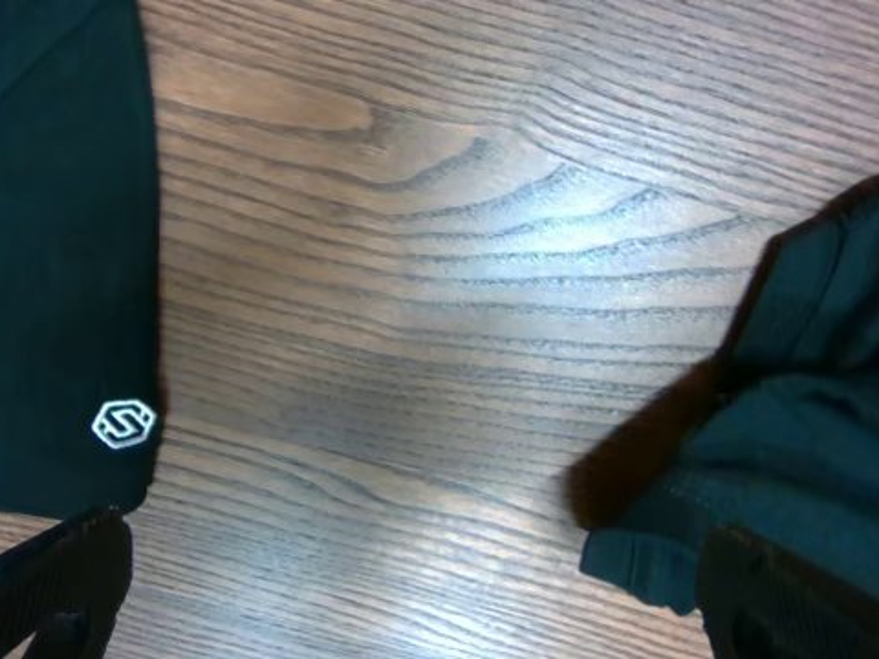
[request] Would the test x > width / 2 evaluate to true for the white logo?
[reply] No.
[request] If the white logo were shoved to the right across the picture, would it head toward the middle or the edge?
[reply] The middle.
